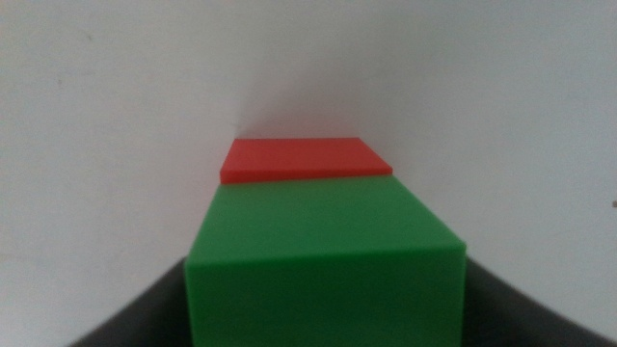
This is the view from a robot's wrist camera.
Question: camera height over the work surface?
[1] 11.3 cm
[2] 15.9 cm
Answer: 2

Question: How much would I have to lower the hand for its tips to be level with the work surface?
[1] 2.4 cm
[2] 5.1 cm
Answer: 2

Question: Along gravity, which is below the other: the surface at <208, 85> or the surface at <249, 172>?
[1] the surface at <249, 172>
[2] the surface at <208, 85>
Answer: 2

